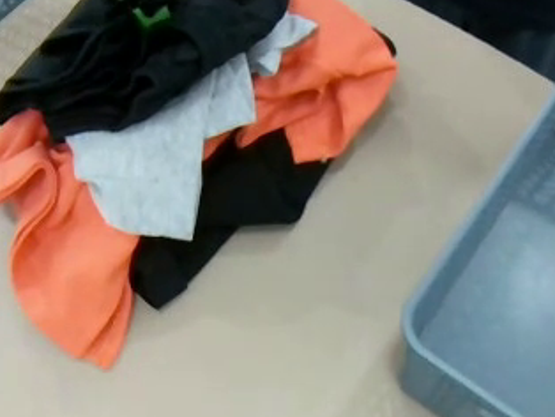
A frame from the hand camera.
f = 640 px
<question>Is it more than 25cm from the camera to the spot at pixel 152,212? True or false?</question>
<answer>True.</answer>
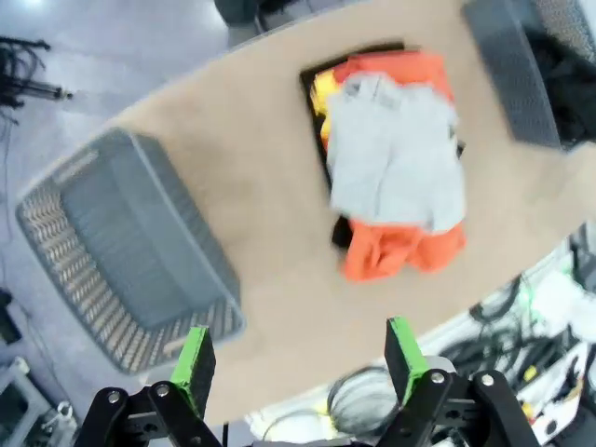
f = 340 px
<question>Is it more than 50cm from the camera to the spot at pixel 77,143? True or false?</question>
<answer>True.</answer>
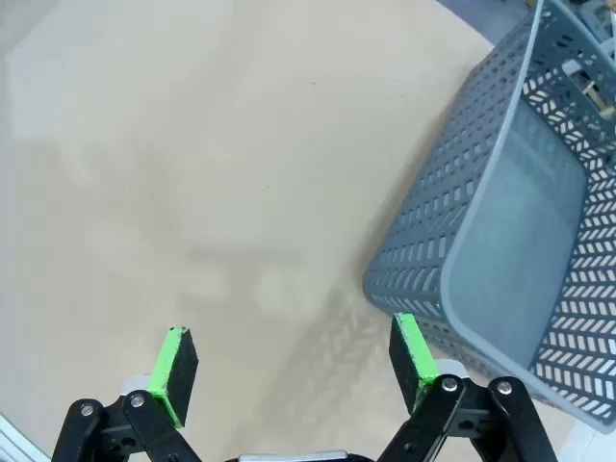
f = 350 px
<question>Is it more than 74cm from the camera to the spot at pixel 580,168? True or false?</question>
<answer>False.</answer>
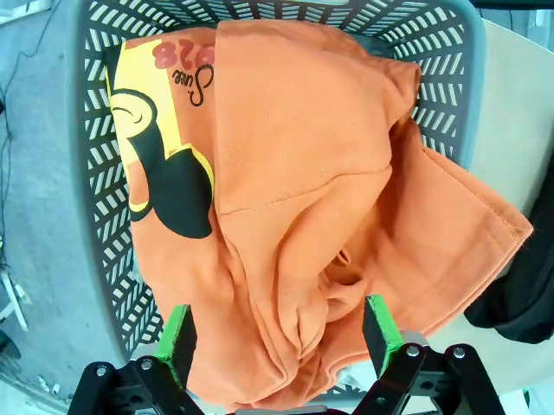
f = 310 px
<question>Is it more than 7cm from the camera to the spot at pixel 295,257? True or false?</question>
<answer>True.</answer>
